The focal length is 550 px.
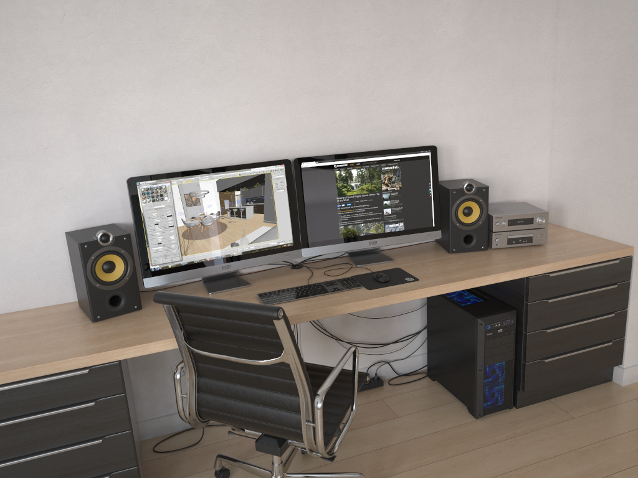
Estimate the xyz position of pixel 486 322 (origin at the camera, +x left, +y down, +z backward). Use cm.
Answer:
(-76, 38, -252)

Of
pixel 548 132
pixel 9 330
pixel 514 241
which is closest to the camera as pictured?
pixel 9 330

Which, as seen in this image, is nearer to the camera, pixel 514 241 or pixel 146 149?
pixel 146 149

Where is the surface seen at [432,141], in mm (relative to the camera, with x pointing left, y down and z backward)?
(-585, -502, -2842)

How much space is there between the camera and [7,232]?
7.43ft

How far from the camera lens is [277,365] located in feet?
5.79

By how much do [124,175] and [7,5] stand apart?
2.47ft

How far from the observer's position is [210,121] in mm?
2436

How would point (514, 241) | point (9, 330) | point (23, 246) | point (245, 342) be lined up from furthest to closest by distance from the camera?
point (514, 241)
point (23, 246)
point (9, 330)
point (245, 342)

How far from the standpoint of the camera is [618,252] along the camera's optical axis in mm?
2656

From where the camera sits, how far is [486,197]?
106 inches

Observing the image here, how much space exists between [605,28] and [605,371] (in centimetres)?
172

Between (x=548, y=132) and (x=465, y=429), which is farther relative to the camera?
(x=548, y=132)

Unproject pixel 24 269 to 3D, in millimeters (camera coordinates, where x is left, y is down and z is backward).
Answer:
(1235, 127, -2318)

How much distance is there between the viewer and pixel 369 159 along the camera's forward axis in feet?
8.53

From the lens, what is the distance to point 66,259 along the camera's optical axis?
7.76ft

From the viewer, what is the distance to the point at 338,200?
8.50ft

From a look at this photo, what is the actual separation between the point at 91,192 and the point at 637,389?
2.81m

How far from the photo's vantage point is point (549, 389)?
2.77 meters

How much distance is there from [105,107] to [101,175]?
0.92 ft

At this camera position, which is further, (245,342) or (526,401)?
(526,401)

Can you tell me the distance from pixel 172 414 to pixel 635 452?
6.88 ft

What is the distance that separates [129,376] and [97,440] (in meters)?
0.55
